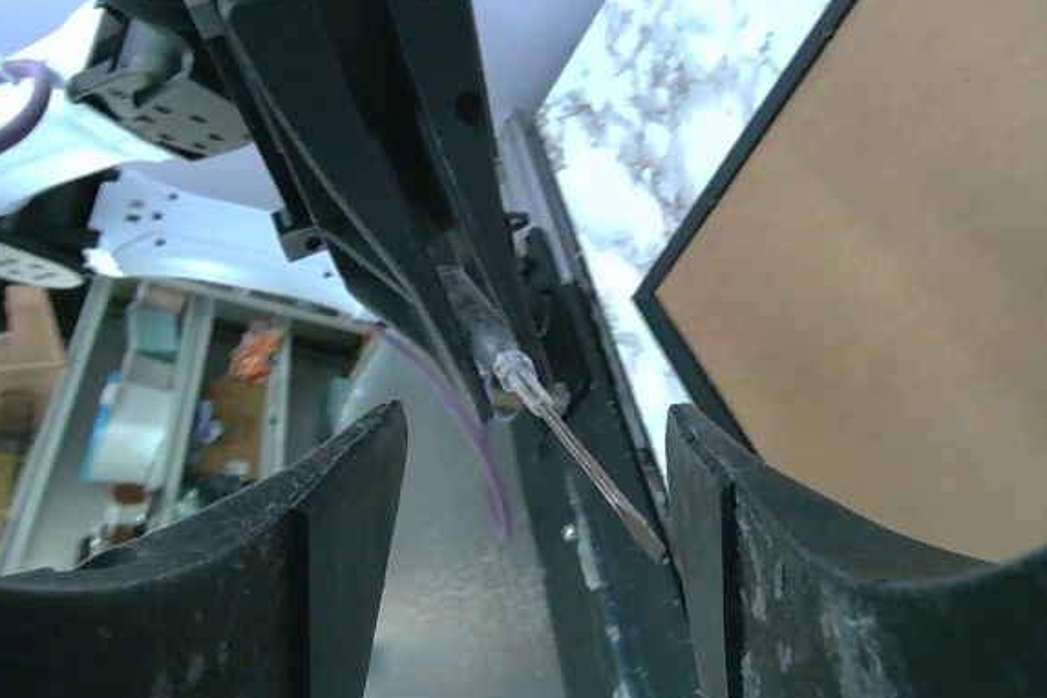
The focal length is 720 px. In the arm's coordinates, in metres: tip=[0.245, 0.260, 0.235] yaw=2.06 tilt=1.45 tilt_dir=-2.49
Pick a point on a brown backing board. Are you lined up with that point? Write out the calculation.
Brown backing board: at (903, 296)
Going straight down, the gripper lands at: (1032, 533)
Offset right in the image ≈ -0.024 m
Offset up in the image ≈ 0.111 m
Image right, in the arm's axes = (cos(yaw), sin(yaw)) = (cos(2.06), sin(2.06)) = (-0.470, 0.883)
Image up, in the arm's axes = (-sin(yaw), cos(yaw)) = (-0.883, -0.470)
Move = offset right × image right + offset up × image up = -0.024 × (-0.470, 0.883) + 0.111 × (-0.883, -0.470) = (-0.087, -0.073) m
Goal = tip + move = (0.245, 0.260) + (-0.087, -0.073) = (0.158, 0.187) m
Distance to move = √((-0.087)² + (-0.073)²) = 0.114 m
Lined up (within 0.02 m)? 0.114 ≥ 0.02, so no
